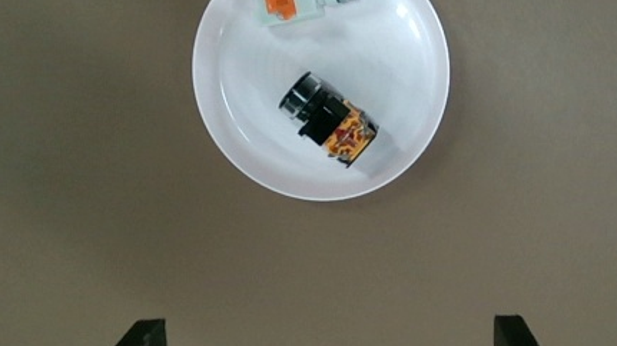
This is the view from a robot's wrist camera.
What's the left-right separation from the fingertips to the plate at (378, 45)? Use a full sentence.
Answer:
Measured left/right from the fingertips, the plate sits 2.1 cm right.
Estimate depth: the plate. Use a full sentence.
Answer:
The plate has a depth from the camera of 39.6 cm.
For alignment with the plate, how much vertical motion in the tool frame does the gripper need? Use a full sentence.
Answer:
Measured in the wrist cam image, the plate's vertical distance from the end effector's aim line is 8.9 cm up.
